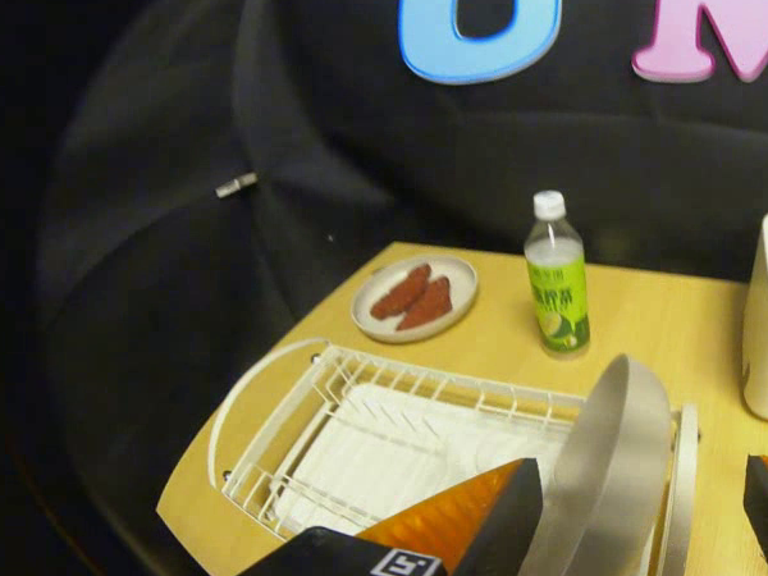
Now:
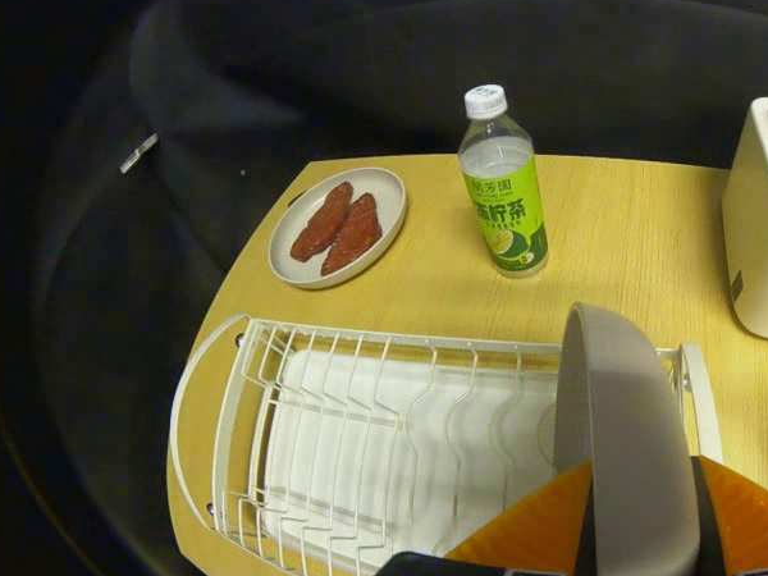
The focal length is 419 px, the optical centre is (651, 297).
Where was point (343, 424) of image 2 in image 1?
[385, 446]
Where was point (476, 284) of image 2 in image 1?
[526, 360]
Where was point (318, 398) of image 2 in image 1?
[368, 422]
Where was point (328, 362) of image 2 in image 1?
[385, 396]
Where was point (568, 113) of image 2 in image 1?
[618, 228]
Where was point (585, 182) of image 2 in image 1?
[629, 288]
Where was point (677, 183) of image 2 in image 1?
[707, 295]
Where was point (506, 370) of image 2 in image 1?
[537, 418]
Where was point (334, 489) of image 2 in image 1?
[357, 493]
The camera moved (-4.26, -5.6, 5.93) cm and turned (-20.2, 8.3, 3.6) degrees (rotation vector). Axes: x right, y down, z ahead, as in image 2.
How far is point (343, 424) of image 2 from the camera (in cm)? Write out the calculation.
Same point in image 1: (385, 446)
Lens distortion: too large to triangulate
Depth by eye ≈ 27.8 cm
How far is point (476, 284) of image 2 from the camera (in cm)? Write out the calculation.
Same point in image 1: (526, 360)
Lens distortion: too large to triangulate
Depth by eye ≈ 39.0 cm
